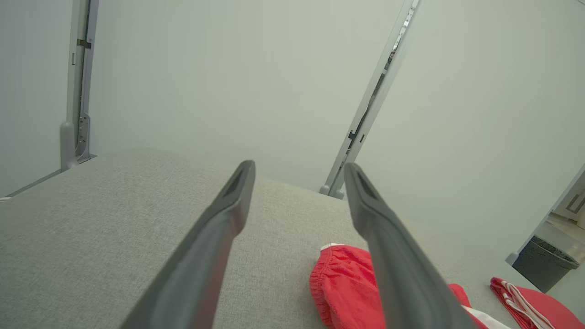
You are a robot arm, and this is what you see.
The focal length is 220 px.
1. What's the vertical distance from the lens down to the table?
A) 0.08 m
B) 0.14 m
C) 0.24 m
C
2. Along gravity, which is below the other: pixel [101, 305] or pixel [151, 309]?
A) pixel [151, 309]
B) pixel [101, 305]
B
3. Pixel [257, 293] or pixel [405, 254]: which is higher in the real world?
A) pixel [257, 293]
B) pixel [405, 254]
B
